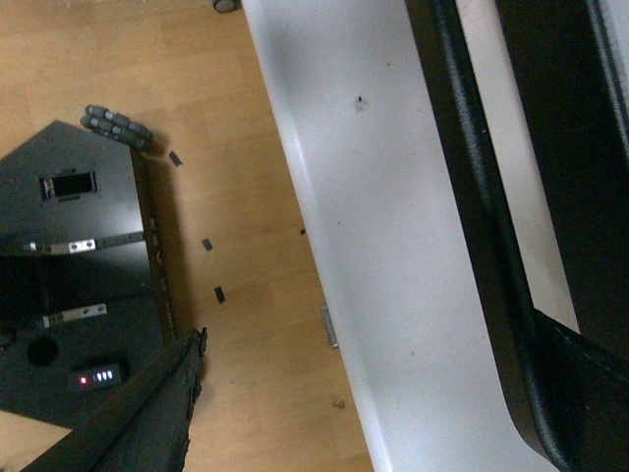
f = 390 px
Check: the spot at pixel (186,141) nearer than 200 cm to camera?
yes
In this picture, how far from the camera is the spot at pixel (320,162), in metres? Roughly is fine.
0.25 m
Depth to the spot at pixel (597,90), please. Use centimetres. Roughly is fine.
9 cm
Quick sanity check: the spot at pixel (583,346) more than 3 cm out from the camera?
yes
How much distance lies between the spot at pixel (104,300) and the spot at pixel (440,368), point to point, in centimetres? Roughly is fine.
77 cm
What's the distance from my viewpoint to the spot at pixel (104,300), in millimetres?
819 mm
